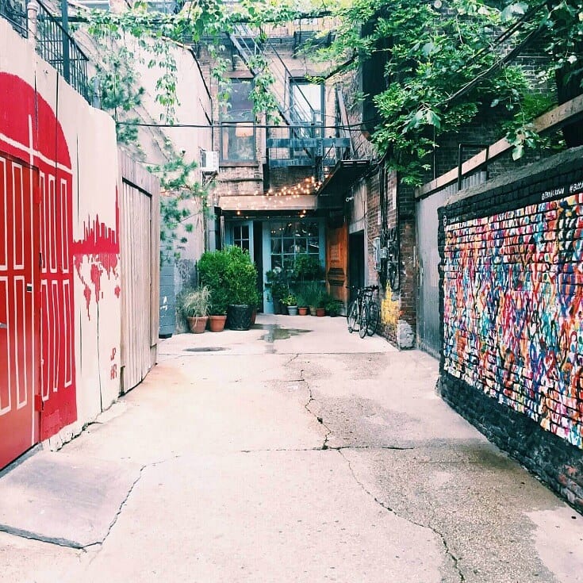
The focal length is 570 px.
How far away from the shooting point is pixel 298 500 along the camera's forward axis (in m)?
3.79

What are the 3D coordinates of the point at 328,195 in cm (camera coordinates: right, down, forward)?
(106, -272, 1620)

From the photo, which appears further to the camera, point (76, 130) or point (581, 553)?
point (76, 130)

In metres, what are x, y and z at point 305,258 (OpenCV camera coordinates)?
(0.44, -1.00, 17.52)

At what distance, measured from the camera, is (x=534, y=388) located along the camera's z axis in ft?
14.0

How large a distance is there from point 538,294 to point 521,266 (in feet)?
1.31

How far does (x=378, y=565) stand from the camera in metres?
2.94

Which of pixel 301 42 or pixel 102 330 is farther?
pixel 301 42

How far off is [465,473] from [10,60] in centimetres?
434

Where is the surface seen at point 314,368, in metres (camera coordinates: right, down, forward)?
(0.35, 1.16, 8.62)

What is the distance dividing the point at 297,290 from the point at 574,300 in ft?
46.1

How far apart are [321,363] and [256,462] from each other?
4553mm

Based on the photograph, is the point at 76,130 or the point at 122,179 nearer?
the point at 76,130

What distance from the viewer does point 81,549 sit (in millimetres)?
3117

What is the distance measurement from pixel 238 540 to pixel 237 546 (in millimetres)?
78

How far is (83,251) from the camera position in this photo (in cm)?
536

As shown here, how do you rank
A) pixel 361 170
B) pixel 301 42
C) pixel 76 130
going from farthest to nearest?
pixel 301 42 → pixel 361 170 → pixel 76 130

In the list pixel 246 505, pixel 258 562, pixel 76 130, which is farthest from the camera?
pixel 76 130

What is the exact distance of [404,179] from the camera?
9.66 meters

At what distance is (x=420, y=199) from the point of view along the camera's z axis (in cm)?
988

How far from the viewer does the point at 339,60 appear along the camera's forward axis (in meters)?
12.5

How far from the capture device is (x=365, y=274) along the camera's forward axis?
1340cm

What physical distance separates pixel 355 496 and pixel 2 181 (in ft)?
10.3
